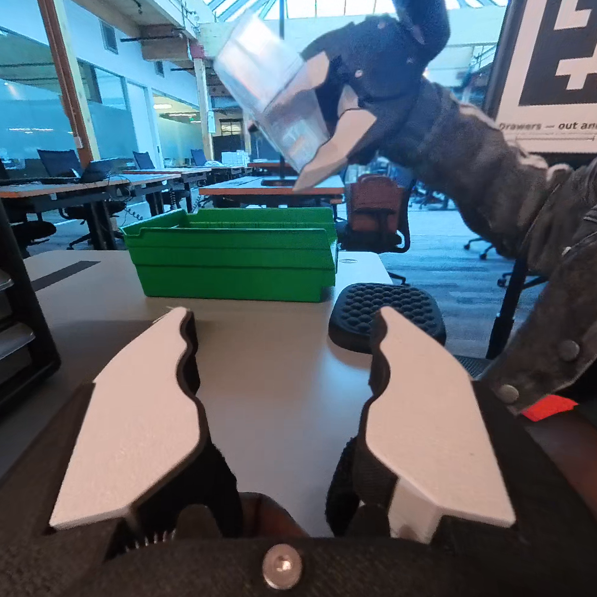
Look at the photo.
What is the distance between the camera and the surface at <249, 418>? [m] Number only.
0.252
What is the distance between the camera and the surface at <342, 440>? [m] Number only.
0.230
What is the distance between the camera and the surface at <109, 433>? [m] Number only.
0.070
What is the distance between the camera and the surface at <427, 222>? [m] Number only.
4.917
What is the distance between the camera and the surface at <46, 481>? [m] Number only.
0.060
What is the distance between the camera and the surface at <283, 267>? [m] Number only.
0.455
